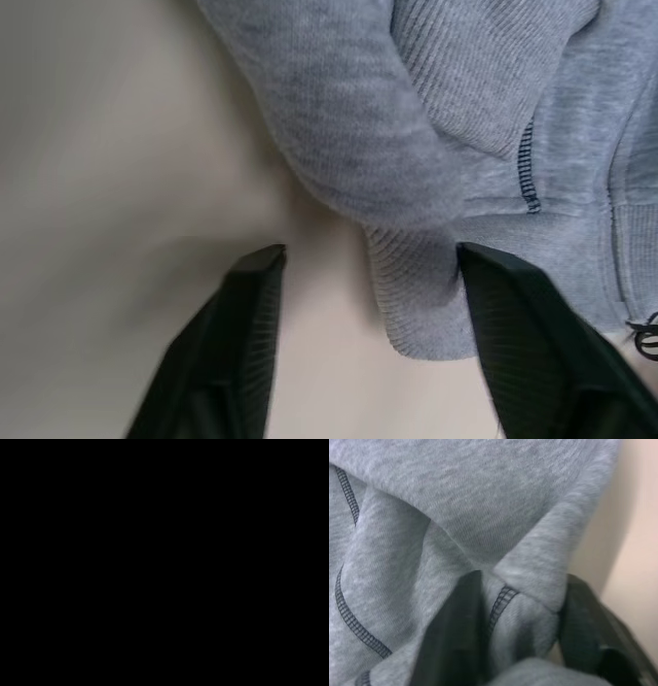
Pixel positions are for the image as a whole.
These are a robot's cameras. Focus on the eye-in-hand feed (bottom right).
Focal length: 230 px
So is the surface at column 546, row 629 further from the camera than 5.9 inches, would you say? No.
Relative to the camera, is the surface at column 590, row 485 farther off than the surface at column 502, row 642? Yes.
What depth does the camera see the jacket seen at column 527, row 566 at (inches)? 2.8 inches.
